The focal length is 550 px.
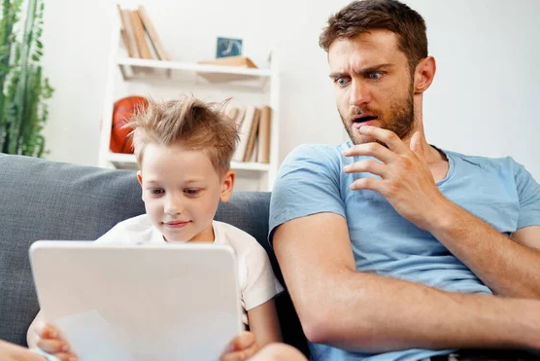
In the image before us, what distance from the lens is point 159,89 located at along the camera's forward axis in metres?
3.02

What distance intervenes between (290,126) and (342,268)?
2223 mm

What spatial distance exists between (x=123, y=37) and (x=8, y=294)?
2002mm

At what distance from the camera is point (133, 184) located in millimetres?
1245

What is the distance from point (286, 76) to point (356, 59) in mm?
1878

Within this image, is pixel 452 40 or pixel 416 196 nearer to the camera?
pixel 416 196

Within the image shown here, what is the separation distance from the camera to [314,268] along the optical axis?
38.2 inches

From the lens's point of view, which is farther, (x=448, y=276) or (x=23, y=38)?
(x=23, y=38)

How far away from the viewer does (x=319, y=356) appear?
1078 millimetres

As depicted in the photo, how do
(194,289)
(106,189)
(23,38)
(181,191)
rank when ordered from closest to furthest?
1. (194,289)
2. (181,191)
3. (106,189)
4. (23,38)

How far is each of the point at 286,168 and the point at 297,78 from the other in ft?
6.64

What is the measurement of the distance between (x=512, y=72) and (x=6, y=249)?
3.12 m

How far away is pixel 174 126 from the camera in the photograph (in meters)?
1.03

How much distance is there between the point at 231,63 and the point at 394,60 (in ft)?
5.24

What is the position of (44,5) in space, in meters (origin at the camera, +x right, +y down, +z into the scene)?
(-1.20, -0.93, 2.89)

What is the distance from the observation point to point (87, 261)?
738mm

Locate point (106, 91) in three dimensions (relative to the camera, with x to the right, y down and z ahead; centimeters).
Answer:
(-82, -44, 274)

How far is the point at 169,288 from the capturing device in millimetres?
754

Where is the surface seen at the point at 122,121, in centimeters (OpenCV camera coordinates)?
(-71, -28, 263)

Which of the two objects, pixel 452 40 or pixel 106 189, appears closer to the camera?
pixel 106 189

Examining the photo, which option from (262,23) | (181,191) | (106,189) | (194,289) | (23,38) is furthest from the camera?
(262,23)

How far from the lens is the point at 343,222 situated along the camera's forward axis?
1.07m

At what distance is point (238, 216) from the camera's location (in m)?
1.27
